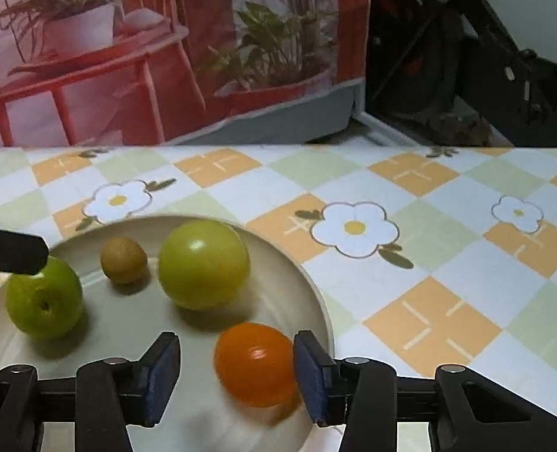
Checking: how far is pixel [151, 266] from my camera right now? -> 25.7 cm
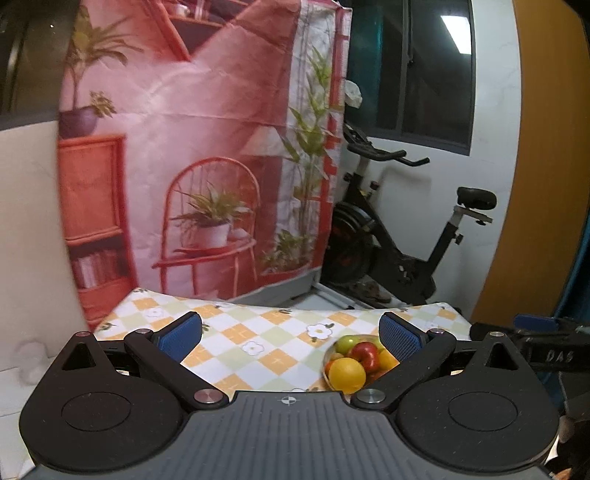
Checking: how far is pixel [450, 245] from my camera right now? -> 139.2 cm
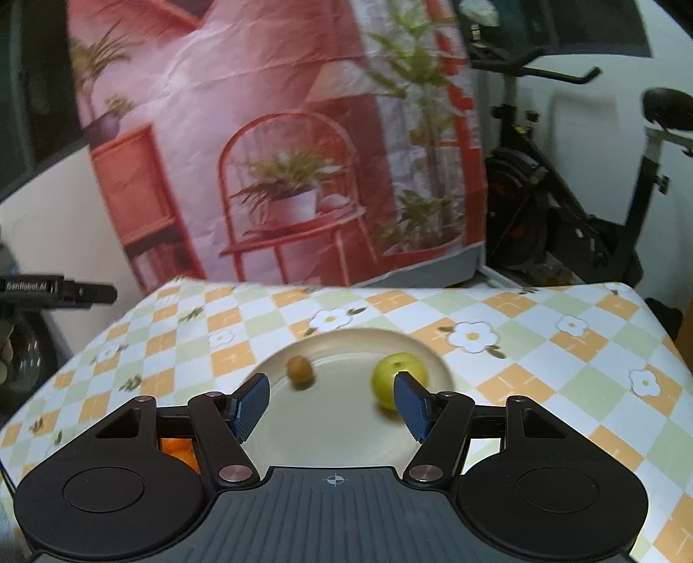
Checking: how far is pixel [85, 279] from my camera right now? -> 103.1 cm
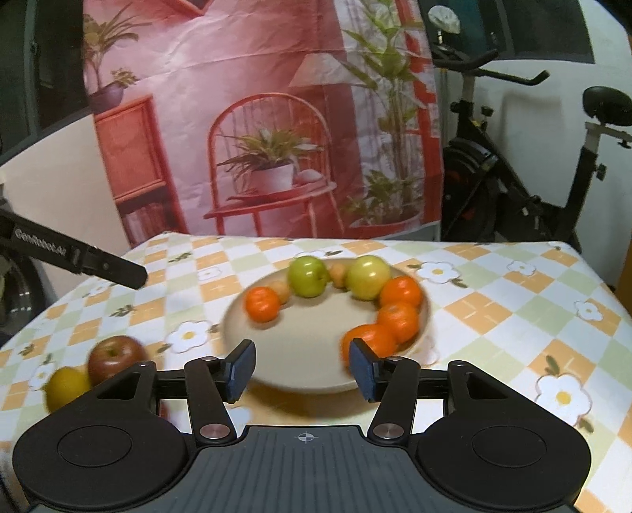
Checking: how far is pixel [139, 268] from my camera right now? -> 19.9 cm
